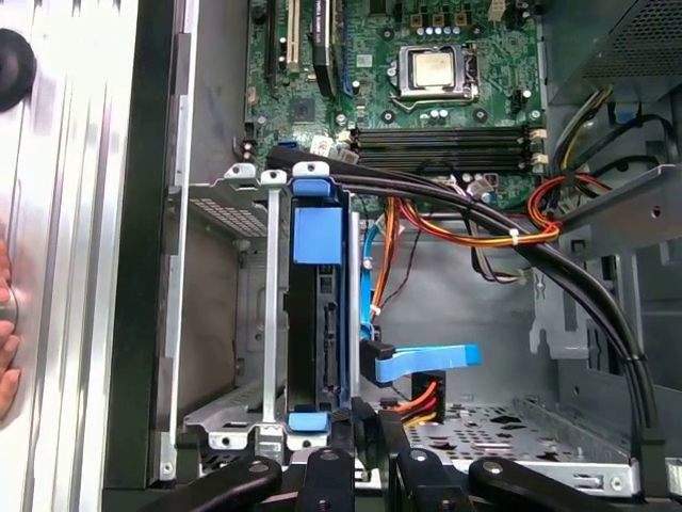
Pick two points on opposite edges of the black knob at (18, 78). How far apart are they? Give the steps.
Physical span ≈ 6.8 cm
Edge pixels: (18, 34), (18, 104)
Span in pixels = 104 - 34 = 70 px
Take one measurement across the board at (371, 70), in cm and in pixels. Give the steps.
Physical span ≈ 24.8 cm
Edge pixels: (247, 88), (537, 46)
Span in pixels = √((537 - 247)² + (88 - 46)²) = 293 px
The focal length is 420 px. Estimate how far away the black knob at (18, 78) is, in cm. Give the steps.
Distance from the camera = focal length × physical span / span in pixels = 420 × 6.8 / 70 = 40.8 cm
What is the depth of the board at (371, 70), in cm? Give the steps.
Distance from the camera = focal length × physical span / span in pixels = 420 × 24.8 / 293 = 35.5 cm
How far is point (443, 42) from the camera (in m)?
0.353
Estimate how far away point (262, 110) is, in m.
0.357
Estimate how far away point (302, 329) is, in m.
0.196
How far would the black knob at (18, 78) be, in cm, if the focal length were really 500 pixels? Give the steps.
Distance from the camera = focal length × physical span / span in pixels = 500 × 6.8 / 70 = 48.6 cm
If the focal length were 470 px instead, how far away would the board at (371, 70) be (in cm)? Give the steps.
Distance from the camera = focal length × physical span / span in pixels = 470 × 24.8 / 293 = 39.8 cm
